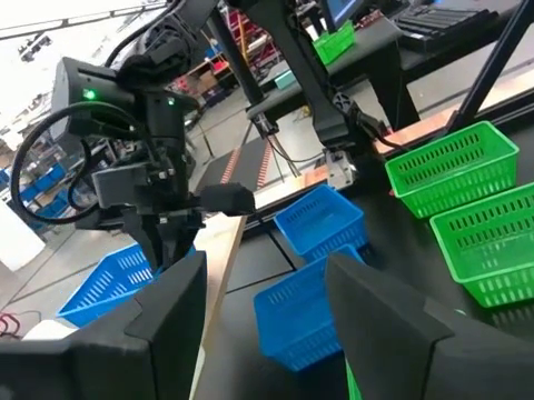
**Question:** Would a 50 cm advance of the TCP along its approach vector fall short of the blue basket seen at (292, 306)? Format: JSON
**Answer:** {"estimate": false}

**Question:** Relative to my fingertips, how far to the side is the blue basket seen at (292, 306)? I need it in cm. Format: JSON Positive means left.
**Answer:** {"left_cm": -7.2}

**Question:** up or down, tool frame, gripper line to the blue basket seen at (292, 306), how far
I need it in cm. Format: JSON Count down as positive.
**Answer:** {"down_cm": 26.5}

